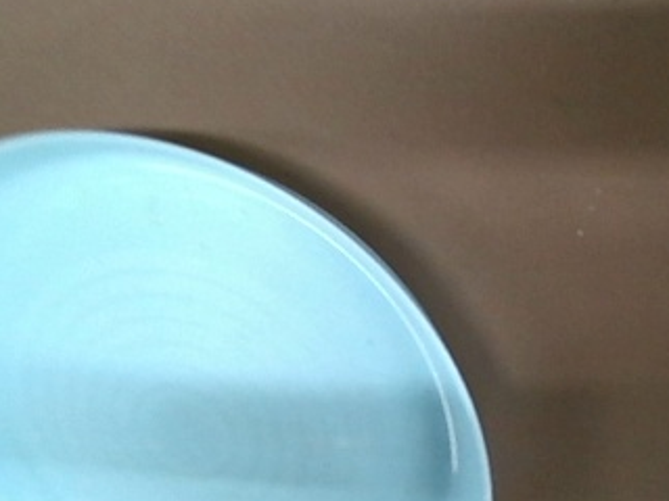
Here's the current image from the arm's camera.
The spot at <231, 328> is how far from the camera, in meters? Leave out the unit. 0.22
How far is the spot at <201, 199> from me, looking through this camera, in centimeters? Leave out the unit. 21
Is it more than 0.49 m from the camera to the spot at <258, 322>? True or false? false
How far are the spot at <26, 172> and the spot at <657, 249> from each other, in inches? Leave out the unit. 6
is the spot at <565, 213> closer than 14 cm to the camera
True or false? false
